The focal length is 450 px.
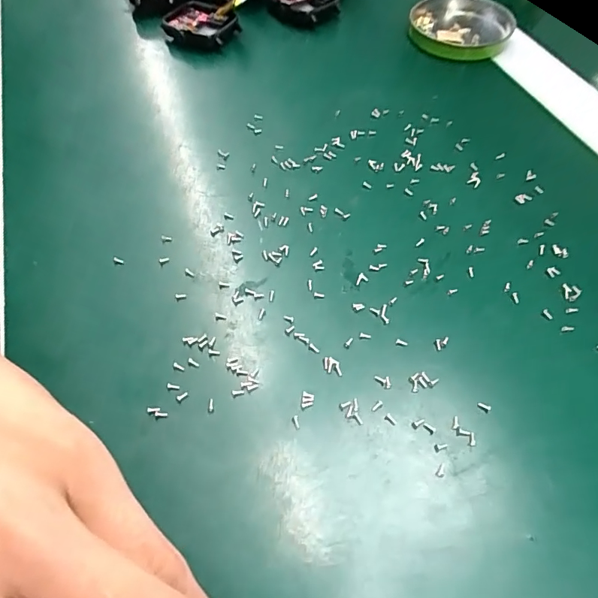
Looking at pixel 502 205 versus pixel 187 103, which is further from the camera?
pixel 187 103

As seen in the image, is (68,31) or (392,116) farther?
(68,31)

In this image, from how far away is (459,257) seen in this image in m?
0.203

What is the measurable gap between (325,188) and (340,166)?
21 millimetres

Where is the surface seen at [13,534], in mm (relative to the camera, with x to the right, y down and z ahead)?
(-55, 45, 86)

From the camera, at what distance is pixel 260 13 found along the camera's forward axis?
0.319 m

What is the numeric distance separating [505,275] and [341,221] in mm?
76

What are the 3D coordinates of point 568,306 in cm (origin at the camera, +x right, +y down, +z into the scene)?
(11.1, 0.3, 18.9)

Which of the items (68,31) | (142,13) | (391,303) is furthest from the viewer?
(68,31)

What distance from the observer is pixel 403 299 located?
19.1 centimetres

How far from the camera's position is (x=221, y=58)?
0.299 meters

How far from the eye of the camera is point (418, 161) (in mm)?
235

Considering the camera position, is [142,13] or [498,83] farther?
[142,13]

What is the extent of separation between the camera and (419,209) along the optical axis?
0.217 metres

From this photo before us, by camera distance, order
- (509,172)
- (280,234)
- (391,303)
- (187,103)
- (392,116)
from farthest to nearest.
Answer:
(187,103)
(392,116)
(509,172)
(280,234)
(391,303)

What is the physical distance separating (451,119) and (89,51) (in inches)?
15.93

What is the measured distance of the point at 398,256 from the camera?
20.3 cm

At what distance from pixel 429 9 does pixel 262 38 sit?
11.6 centimetres

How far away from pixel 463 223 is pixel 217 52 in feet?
0.652

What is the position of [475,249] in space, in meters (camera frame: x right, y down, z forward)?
(0.079, -0.022, 0.205)

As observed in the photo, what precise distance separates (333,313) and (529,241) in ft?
0.320

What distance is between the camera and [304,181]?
0.231 m

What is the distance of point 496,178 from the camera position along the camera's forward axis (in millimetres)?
231
